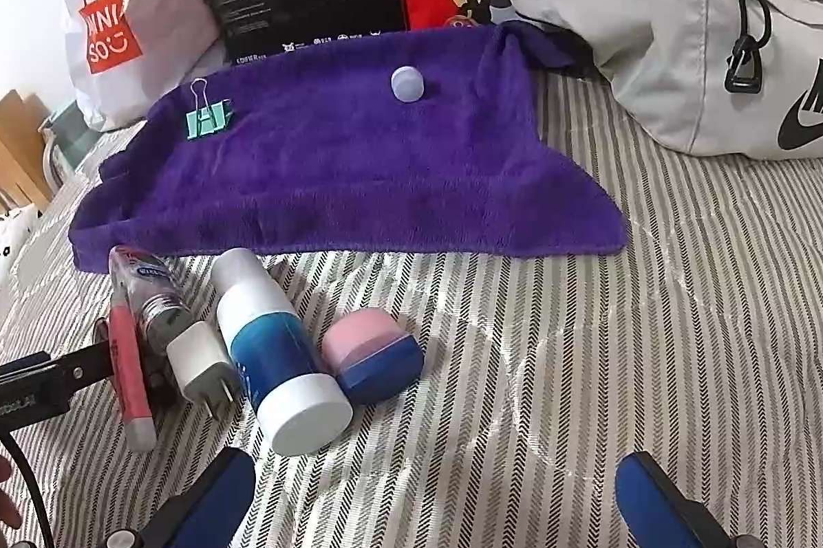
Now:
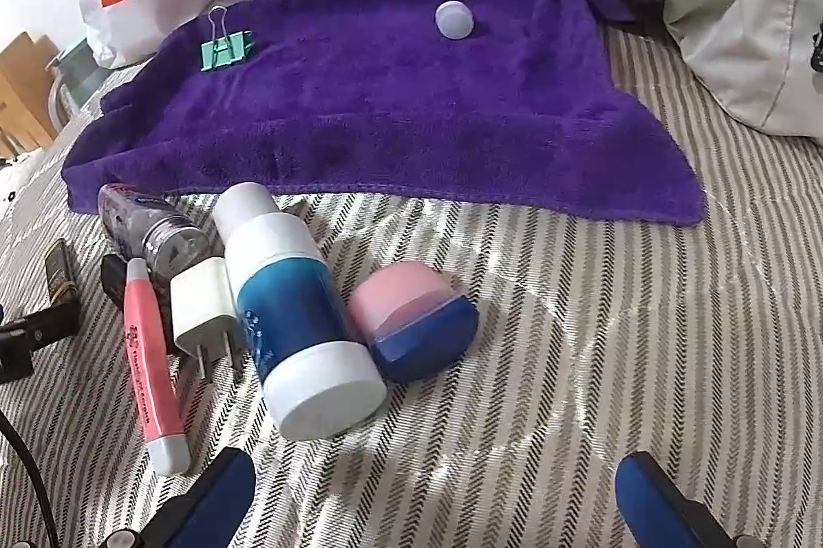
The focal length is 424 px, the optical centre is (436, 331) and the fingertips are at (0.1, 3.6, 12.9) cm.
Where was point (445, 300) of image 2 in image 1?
[397, 338]
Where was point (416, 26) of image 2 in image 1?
[375, 90]
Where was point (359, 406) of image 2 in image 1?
[334, 423]
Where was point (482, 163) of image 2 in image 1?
[430, 220]
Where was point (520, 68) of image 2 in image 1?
[466, 126]
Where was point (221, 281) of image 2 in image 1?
[213, 337]
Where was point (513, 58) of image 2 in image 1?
[460, 117]
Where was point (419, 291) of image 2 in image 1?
[376, 332]
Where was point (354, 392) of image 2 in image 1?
[327, 411]
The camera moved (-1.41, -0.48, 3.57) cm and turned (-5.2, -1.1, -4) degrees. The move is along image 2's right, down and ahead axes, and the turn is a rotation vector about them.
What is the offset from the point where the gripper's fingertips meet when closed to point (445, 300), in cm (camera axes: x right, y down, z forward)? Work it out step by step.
Match in image 1: (397, 338)
Lens distortion: small
Without the rotation = (397, 338) rotated by (5.2, 1.1, 4) degrees = (406, 297)
Disparity in x = 406 − 445 = -39 px
Pixels from centre = 406 − 436 = -30 px
Depth = (focal length × move right − pixels from centre × move ahead) ÷ disparity = (424 × (-1.41) − (-30) × 3.57) ÷ (-39) = (-597.84 − (-107.1)) ÷ (-39) = -490.74 ÷ (-39) = 12.6 cm
Right of the camera = (x − centre x) × depth ÷ focal length = (445 − 436) × 12.6 ÷ 424 = 0.3 cm
Down from the camera = (y − centre y) × depth ÷ focal length = (300 − 331) × 12.6 ÷ 424 = -0.9 cm
From the fingertips = (right, down, depth) − fingertips = (0.3, -0.9, 12.6) − (0.1, 3.6, 12.9) = (0.2, -4.5, -0.3) cm
Between the fingers? no
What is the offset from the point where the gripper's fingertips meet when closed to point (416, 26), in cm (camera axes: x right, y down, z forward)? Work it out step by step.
Match in image 1: (375, 90)
Lens distortion: too large to triangulate
Depth by eye ≈ 23.7 cm
Right of the camera ≈ -1.4 cm
Down from the camera ≈ -21.1 cm
From the fingertips = (right, down, depth) − fingertips = (-1.4, -21.1, 23.7) − (0.1, 3.6, 12.9) = (-1.5, -24.7, 10.8) cm
Between the fingers? no
